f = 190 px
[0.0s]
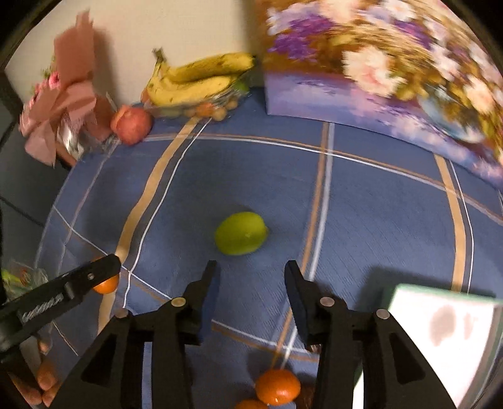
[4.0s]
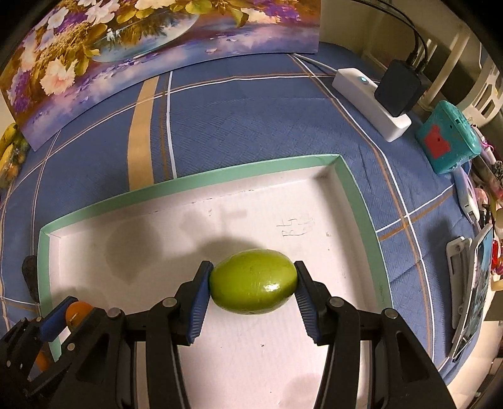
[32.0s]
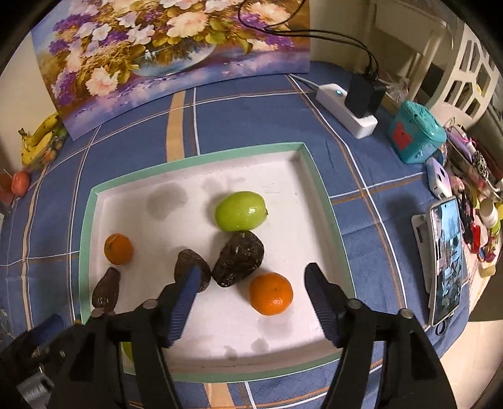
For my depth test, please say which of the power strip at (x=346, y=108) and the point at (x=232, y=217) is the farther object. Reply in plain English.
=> Given the power strip at (x=346, y=108) and the point at (x=232, y=217), the farther one from the lens is the power strip at (x=346, y=108).
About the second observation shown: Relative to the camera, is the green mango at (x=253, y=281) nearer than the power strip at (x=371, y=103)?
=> Yep.
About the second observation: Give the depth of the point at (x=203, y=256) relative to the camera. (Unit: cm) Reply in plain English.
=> From where the picture was taken, the point at (x=203, y=256) is about 13 cm away.
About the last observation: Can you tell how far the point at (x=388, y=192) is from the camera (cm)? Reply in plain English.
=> The point at (x=388, y=192) has a depth from the camera of 21 cm.
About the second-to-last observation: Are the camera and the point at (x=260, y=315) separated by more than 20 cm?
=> Nope.
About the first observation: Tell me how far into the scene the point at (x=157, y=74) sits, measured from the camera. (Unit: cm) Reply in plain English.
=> Looking through the camera, the point at (x=157, y=74) is about 26 cm away.
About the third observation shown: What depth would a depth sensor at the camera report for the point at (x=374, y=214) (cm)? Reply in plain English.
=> The distance from the camera to the point at (x=374, y=214) is 20 cm.
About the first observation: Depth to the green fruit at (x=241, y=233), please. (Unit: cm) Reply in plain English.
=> In camera coordinates, the green fruit at (x=241, y=233) has a depth of 16 cm.
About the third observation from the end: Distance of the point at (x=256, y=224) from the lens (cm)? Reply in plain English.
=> Seen from the camera, the point at (x=256, y=224) lies at a depth of 16 cm.
